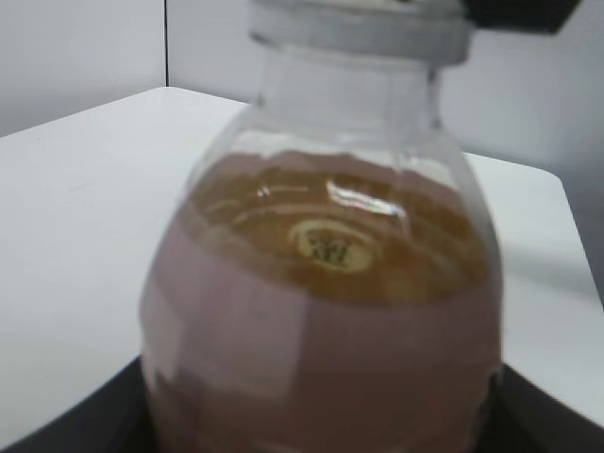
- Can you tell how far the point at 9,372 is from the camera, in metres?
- 0.185 m
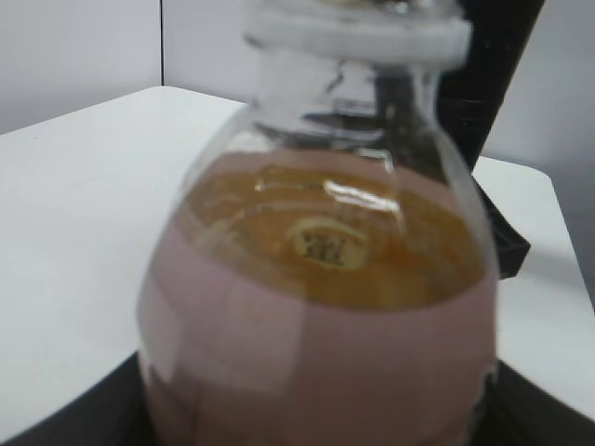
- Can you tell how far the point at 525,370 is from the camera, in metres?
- 0.218 m
